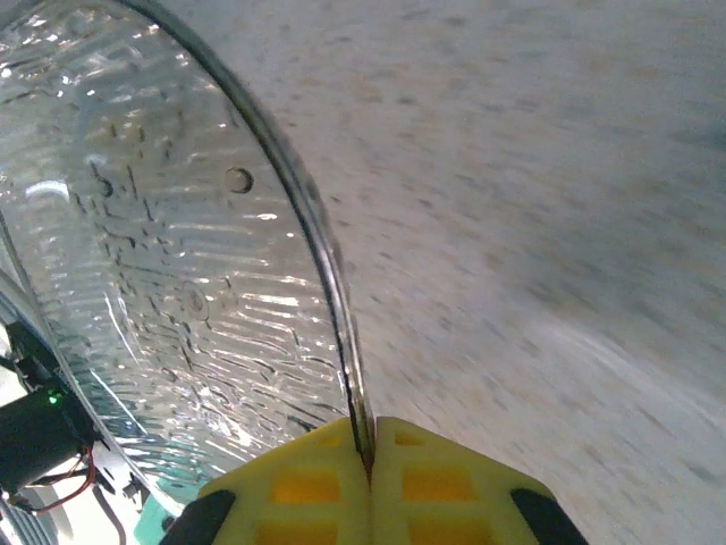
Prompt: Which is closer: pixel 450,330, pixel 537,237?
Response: pixel 537,237

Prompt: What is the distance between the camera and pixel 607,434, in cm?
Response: 11.1

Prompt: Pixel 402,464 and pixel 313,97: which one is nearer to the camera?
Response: pixel 402,464

